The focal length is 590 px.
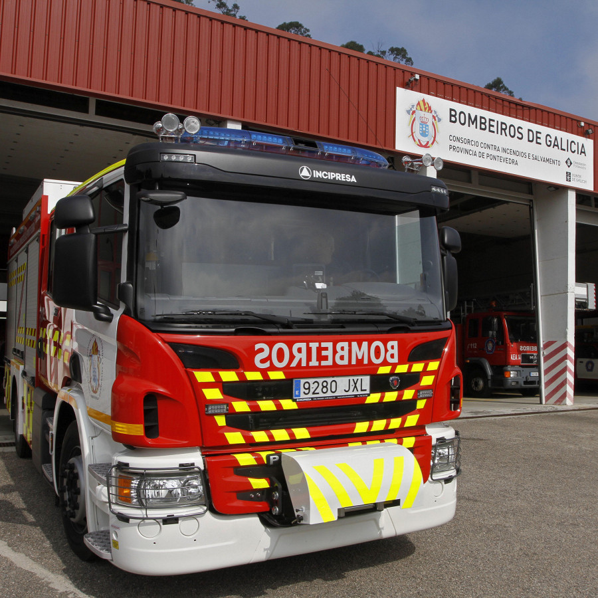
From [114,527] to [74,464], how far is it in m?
0.91

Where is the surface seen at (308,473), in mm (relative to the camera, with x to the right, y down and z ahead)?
(47, 855, 2889)

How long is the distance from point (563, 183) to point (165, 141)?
12.2 meters

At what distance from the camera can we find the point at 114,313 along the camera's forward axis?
310 cm

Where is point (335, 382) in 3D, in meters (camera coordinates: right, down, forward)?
(0.20, 0.45, 3.21)

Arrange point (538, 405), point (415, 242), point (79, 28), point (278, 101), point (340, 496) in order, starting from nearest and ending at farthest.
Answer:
point (340, 496), point (415, 242), point (79, 28), point (278, 101), point (538, 405)

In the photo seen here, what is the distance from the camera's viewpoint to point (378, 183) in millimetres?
3605

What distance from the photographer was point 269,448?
3.04m

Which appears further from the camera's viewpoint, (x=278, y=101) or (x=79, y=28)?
(x=278, y=101)

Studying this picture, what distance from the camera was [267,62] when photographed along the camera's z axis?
9.85 metres

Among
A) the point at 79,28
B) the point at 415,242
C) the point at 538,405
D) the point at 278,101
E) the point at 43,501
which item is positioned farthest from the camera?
the point at 538,405

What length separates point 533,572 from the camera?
11.7ft

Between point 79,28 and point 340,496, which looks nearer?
point 340,496

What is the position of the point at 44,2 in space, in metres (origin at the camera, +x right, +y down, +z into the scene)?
(-3.55, -4.13, 8.22)

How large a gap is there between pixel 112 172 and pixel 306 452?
1934 millimetres

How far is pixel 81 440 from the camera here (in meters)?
3.33

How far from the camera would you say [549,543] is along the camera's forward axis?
4.12 metres

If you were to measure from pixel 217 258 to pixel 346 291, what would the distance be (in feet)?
2.59

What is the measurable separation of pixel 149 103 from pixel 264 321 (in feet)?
22.6

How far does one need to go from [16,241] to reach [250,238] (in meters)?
4.50

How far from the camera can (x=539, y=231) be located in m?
14.1

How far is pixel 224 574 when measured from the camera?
3.43 m

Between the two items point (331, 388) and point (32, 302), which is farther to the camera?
point (32, 302)
